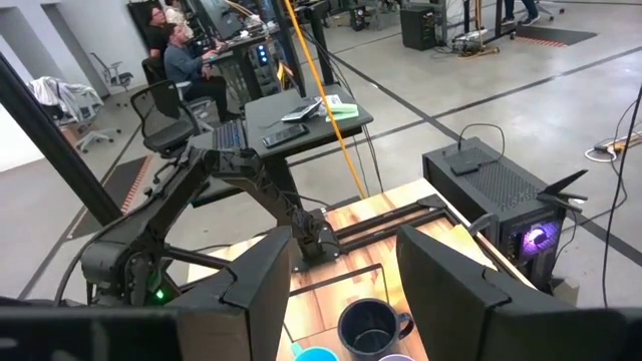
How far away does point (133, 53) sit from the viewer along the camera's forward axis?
5.81 meters

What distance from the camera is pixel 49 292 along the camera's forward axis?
244.2 cm

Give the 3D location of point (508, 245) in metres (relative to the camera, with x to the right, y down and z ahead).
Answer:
(0.657, 0.210, 1.121)

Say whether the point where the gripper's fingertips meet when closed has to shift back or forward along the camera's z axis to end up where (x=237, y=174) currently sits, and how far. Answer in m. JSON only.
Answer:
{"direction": "forward", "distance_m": 0.447}

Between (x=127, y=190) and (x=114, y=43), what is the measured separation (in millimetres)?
3575

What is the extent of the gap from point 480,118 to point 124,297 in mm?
3321

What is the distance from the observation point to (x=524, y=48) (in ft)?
13.95

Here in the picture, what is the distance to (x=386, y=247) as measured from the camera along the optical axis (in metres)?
0.84

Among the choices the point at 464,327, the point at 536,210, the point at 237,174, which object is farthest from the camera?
the point at 536,210

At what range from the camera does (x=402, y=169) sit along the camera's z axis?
271.6 cm

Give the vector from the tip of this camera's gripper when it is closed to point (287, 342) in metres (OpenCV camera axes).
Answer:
(-0.075, 0.317, 0.581)

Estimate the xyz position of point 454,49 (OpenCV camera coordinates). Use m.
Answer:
(2.070, -2.036, 4.903)

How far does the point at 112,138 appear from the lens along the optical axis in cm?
516.7

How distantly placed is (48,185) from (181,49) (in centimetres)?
260.7

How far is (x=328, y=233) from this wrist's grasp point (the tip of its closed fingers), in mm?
766

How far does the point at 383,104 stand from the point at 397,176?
1.51 m

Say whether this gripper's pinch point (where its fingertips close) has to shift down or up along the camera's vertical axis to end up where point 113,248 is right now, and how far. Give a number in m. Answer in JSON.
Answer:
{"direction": "down", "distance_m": 0.055}

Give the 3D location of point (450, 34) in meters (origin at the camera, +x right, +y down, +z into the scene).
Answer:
(2.161, -2.435, 5.272)

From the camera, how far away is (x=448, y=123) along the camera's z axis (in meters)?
3.16

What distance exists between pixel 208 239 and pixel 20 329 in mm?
2671

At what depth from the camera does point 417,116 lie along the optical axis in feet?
11.23

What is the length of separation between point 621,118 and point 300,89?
2.88 meters

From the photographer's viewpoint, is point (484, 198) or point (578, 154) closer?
point (484, 198)

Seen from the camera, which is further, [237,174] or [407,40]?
[407,40]

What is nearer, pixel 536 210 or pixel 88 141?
pixel 536 210

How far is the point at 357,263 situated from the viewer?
82.2cm

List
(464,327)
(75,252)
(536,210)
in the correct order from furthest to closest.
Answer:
1. (75,252)
2. (536,210)
3. (464,327)
